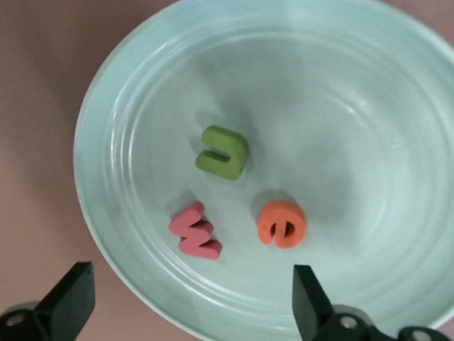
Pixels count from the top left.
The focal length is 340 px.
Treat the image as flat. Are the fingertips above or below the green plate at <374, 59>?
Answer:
Below.
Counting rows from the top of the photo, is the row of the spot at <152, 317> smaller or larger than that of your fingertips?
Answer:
Larger.
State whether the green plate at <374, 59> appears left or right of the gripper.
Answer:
Right.
